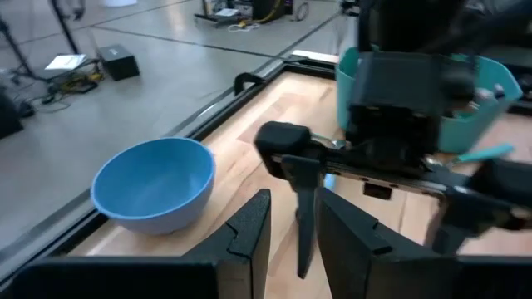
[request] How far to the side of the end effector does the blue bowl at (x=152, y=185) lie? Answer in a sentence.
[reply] With respect to the gripper tips, the lateral displacement of the blue bowl at (x=152, y=185) is 18.3cm left.
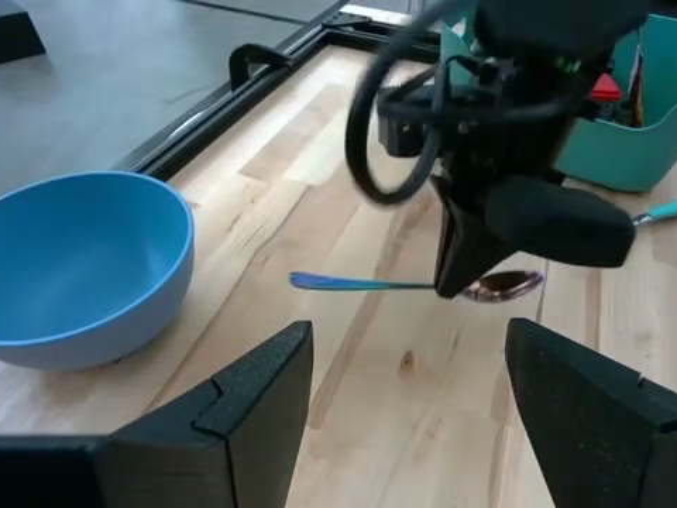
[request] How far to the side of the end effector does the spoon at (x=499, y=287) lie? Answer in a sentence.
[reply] With respect to the gripper tips, the lateral displacement of the spoon at (x=499, y=287) is 8.6cm right.
